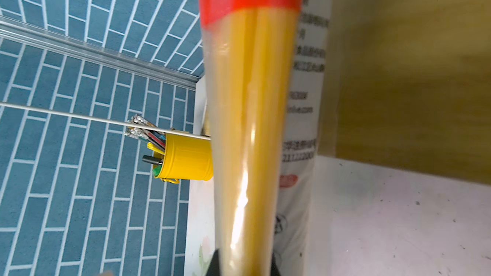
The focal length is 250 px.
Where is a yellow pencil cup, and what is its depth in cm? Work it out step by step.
Pixel: (187, 162)
Edges: (185, 178), (187, 137)
Size in pixels = √((187 - 185)² + (178 - 137)²) = 41 px
True size ≈ 8.0 cm
Depth = focal length · true size / size in pixels = 250 · 8.0 / 41 = 48.8 cm
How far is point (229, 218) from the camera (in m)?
0.07
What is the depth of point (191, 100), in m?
0.76
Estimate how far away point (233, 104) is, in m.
0.06
